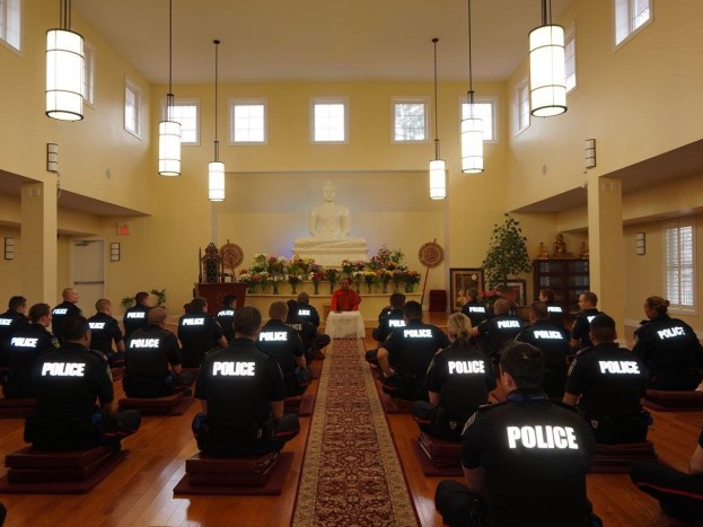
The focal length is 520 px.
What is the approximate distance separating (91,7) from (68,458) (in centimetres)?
947

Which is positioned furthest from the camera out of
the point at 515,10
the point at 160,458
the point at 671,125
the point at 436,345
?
the point at 515,10

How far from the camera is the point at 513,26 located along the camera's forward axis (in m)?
10.7

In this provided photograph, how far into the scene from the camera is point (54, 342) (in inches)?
185

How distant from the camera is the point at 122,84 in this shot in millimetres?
12026

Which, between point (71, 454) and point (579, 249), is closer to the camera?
point (71, 454)

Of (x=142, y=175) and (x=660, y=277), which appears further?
(x=142, y=175)

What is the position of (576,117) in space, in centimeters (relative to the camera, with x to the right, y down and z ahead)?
(415, -269, 974)

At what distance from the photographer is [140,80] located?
516 inches

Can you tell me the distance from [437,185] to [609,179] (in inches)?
127

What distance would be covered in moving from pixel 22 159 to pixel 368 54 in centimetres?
770

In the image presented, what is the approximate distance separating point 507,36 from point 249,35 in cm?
550

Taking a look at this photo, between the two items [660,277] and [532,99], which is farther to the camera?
[660,277]

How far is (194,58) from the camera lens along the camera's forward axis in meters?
12.3

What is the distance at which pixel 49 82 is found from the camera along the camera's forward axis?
4772mm

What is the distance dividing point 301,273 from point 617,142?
7021 mm

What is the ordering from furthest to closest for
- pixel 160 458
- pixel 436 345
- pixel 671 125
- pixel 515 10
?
pixel 515 10 → pixel 671 125 → pixel 436 345 → pixel 160 458

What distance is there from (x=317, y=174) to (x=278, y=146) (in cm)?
133

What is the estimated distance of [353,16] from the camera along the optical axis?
10.4 meters

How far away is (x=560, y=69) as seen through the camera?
4587 millimetres

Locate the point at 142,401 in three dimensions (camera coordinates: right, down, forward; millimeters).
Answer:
(-1988, 1311, 4946)

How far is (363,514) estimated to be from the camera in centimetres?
292

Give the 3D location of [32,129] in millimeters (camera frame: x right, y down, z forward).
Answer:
(-5066, -2130, 8210)
